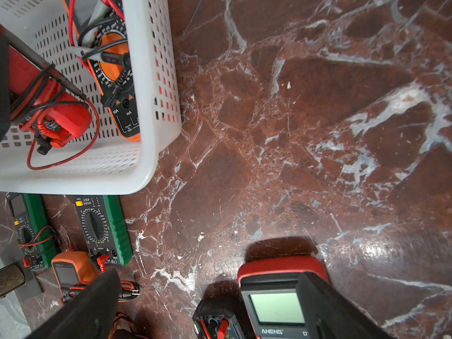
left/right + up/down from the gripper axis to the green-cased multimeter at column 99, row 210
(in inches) To line the gripper up with the green-cased multimeter at column 99, row 210 in its own frame, it should move 6.5 in to the left and 3.6 in down.
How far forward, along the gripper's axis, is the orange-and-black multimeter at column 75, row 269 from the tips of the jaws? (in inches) Along where the gripper points, the separation between its tips and the orange-and-black multimeter at column 75, row 269 is 6.1 in.
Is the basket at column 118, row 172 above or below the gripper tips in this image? In the image, the basket at column 118, row 172 is above the gripper tips.
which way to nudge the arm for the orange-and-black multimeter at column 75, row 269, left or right From the hand's current position, the orange-and-black multimeter at column 75, row 269 is to the left.
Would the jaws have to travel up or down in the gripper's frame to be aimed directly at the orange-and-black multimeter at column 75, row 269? For pointing at the orange-and-black multimeter at column 75, row 269, the required vertical shift in gripper coordinates is down.
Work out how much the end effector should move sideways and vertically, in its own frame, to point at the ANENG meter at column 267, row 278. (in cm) The in-plane displacement from the gripper axis to the ANENG meter at column 267, row 278 amounts to 6.1 cm to the right and 9.1 cm down.
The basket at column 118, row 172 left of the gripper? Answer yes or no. Yes
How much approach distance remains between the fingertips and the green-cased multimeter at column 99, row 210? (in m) Along the tool axis, the green-cased multimeter at column 99, row 210 sits beyond the tool tip by 0.172 m.
